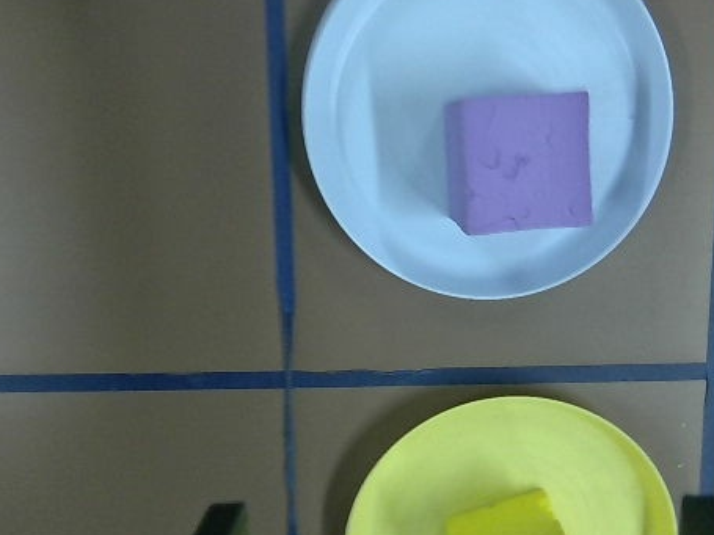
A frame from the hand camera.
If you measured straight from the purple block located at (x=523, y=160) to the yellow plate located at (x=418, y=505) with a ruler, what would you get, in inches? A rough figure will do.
Close to 9 in.

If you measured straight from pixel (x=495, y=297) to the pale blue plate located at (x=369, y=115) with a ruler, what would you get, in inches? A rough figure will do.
Close to 5 in.

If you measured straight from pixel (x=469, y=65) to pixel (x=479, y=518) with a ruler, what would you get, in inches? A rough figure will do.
Close to 10 in.

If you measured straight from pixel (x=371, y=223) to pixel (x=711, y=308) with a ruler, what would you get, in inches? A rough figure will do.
Close to 8 in.

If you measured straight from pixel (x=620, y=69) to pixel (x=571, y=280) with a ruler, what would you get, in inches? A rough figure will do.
Close to 5 in.

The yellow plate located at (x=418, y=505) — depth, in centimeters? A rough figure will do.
Maybe 42 cm.

